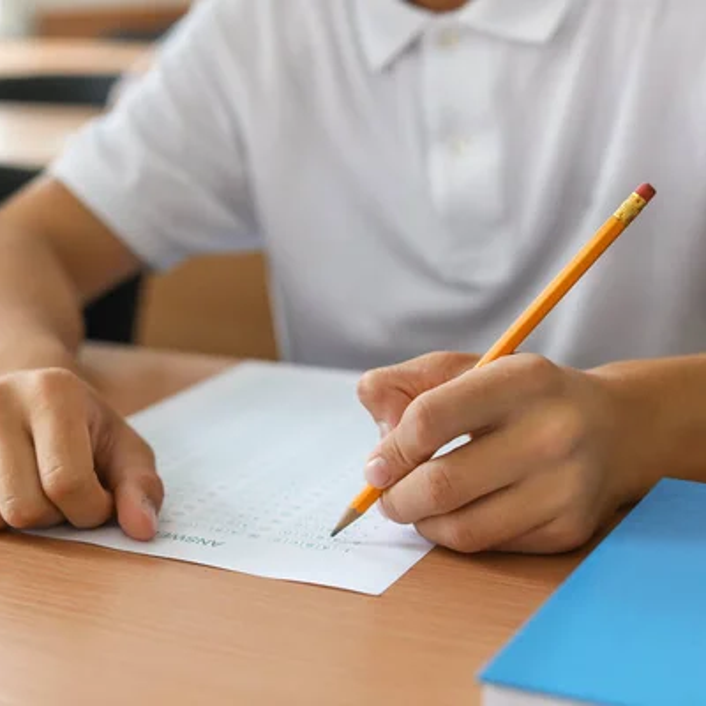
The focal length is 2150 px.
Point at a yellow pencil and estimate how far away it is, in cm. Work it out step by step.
Position in the image: (535, 311)
Edge pixels: (330, 533), (652, 187)
Apparent size = sqrt((652 - 330)^2 + (533 - 187)^2) = 473 px
Actual size: about 17.5 cm
Distance = focal length * actual size / apparent size = 2150 * 17.5 / 473 = 79.5 cm
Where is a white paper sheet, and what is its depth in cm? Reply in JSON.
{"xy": [267, 480], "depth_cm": 87.2}
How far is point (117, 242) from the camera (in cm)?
117.4
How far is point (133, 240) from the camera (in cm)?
116.9
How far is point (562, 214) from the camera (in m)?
1.102
